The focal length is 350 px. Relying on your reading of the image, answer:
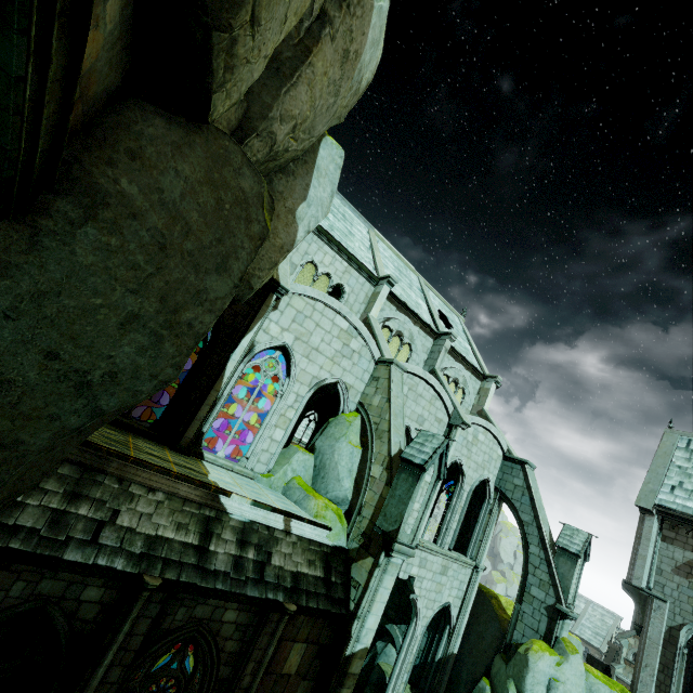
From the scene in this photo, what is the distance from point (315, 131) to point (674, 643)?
86.0ft

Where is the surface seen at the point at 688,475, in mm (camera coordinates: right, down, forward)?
(19118, 7241, 19391)

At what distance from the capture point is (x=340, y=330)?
1440 cm

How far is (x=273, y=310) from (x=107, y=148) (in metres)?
9.07

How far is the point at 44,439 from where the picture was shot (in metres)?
4.62

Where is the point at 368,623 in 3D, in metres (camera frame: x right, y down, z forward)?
(0.61, 7.66, 9.59)

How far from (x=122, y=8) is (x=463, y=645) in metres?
25.7

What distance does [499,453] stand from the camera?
20953mm

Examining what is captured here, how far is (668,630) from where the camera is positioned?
16.6m

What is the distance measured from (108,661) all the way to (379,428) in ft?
30.1

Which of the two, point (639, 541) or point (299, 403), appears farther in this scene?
point (639, 541)

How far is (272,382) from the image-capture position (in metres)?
29.7

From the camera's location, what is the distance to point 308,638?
30.7ft

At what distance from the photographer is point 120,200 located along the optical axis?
3.94 meters

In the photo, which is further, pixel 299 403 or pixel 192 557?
pixel 299 403

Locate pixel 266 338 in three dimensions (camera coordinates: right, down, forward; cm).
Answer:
(-291, -30, 1265)

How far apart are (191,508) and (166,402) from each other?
19223 millimetres

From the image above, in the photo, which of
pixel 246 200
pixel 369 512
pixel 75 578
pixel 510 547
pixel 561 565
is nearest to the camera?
pixel 246 200

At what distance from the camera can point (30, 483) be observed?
17.3 feet

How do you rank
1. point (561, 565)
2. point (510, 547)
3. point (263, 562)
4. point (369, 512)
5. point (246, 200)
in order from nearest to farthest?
1. point (246, 200)
2. point (263, 562)
3. point (369, 512)
4. point (561, 565)
5. point (510, 547)

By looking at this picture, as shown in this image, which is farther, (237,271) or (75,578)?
(75,578)

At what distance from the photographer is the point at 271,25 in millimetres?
3842

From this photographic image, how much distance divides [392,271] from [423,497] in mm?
16087
